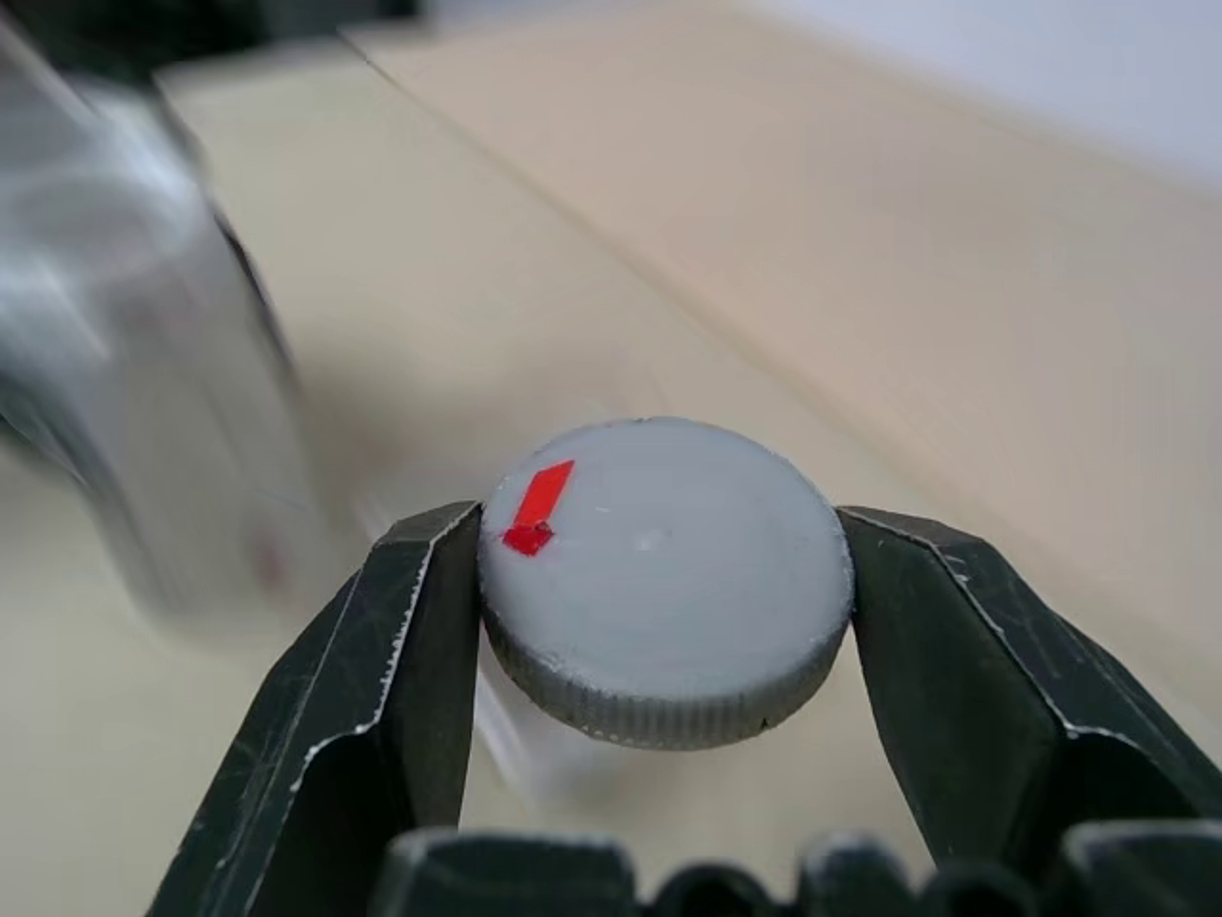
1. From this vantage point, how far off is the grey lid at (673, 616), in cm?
8.4
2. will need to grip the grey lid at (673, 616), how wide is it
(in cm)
4.4
